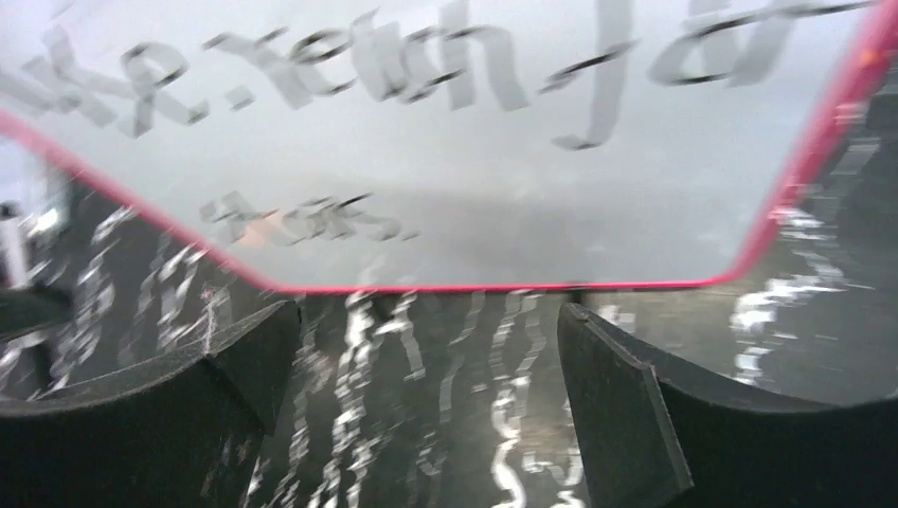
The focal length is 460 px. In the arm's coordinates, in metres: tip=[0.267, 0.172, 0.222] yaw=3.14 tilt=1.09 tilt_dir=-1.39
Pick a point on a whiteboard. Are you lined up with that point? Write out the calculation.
Whiteboard: pixel (375, 143)
Going straight down, the gripper lands at: (528, 329)
Gap right in the image ≈ -0.035 m
Gap up in the image ≈ 0.077 m
Image right, in the arm's axes = (cos(yaw), sin(yaw)) = (cos(3.14), sin(3.14)) = (-1.000, 0.002)
Image up, in the arm's axes = (-sin(yaw), cos(yaw)) = (-0.002, -1.000)
Move = gap right * image right + gap up * image up = -0.035 * (-1.000, 0.002) + 0.077 * (-0.002, -1.000) = (0.035, -0.077) m
Target = tip + move = (0.267, 0.172) + (0.035, -0.077) = (0.302, 0.095) m
Length of the move = sqrt(0.035^2 + (-0.077)^2) = 0.085 m
Lined up (within 0.02 m)? 0.085 >= 0.02, so no
